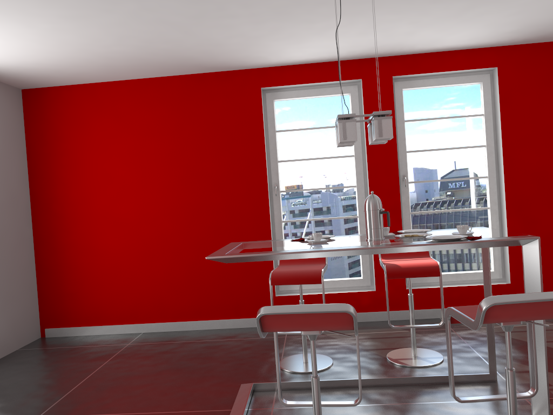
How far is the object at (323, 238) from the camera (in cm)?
312.2
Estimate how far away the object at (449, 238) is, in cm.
256.0
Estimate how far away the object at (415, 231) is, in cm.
308.2
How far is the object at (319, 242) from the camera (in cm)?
291.0
